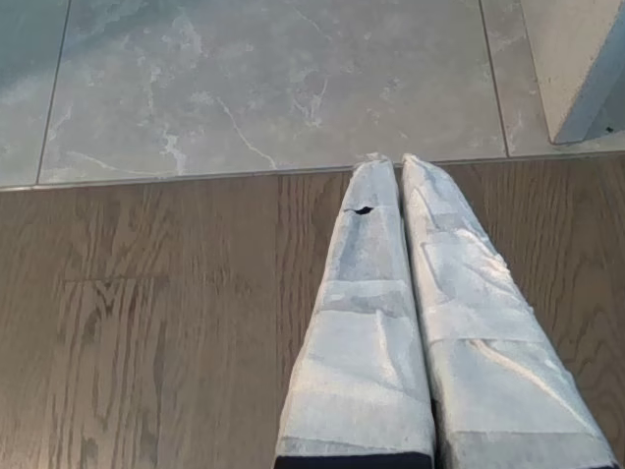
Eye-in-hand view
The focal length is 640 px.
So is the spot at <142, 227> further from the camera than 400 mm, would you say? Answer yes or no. yes
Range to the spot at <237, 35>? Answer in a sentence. The spot at <237, 35> has a depth from the camera of 924 mm.
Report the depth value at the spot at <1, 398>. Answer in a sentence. Along the camera's viewing axis, the spot at <1, 398> is 735 mm out.
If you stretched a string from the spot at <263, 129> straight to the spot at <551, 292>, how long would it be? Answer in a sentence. The spot at <551, 292> lies at a distance from the spot at <263, 129> of about 420 mm.
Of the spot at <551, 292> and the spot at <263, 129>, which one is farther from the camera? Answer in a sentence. Of the spot at <263, 129> and the spot at <551, 292>, the camera is farther from the spot at <263, 129>.
